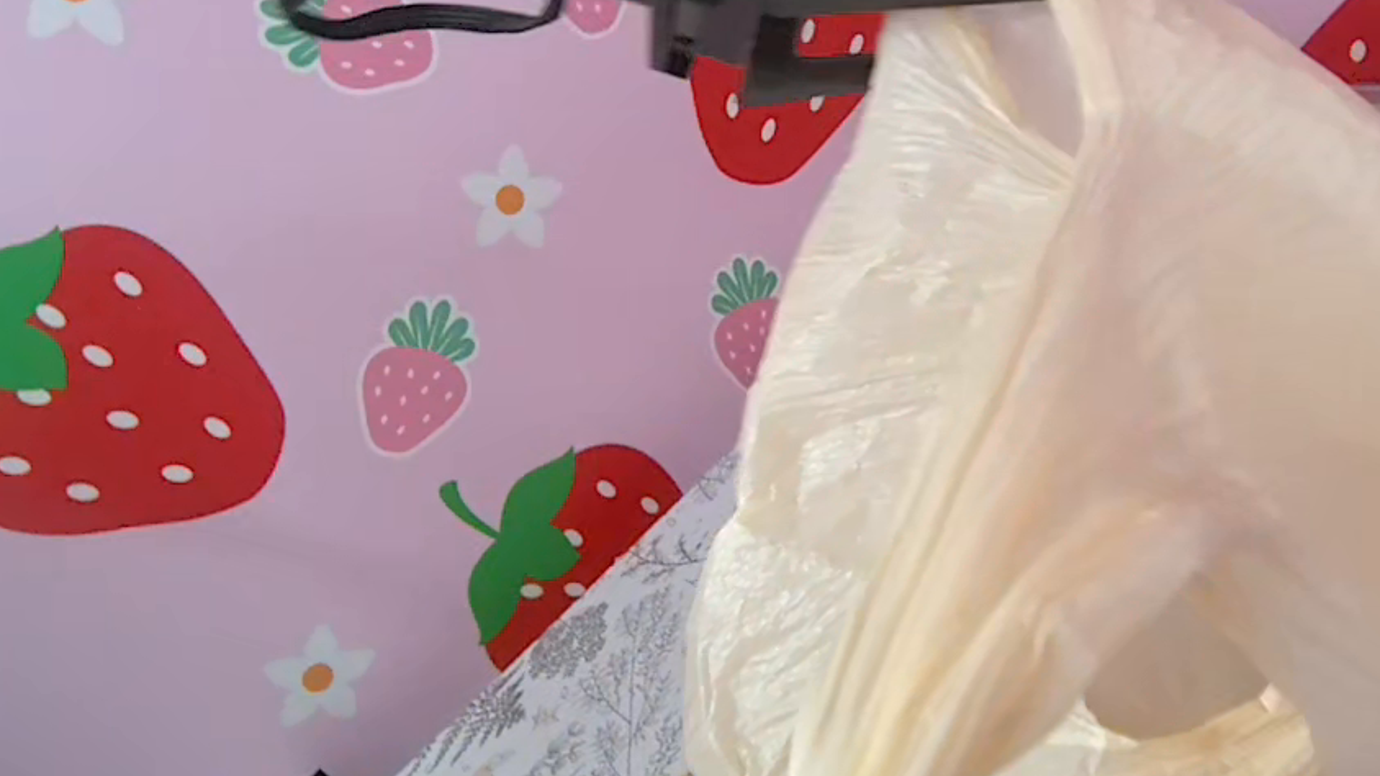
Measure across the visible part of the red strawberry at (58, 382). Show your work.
Physical span: about 16.2 cm
Edges: (11, 247), (111, 529)
Apparent span = sqrt((111 - 11)^2 + (529 - 247)^2) = 299 px
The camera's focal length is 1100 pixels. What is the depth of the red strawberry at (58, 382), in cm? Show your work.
Distance from the camera = focal length * physical span / apparent span = 1100 * 16.2 / 299 = 59.6 cm
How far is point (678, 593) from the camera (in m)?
0.66
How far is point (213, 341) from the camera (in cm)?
66.1
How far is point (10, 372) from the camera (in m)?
0.62
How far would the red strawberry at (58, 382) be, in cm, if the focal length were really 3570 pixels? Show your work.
Distance from the camera = focal length * physical span / apparent span = 3570 * 16.2 / 299 = 193.4 cm
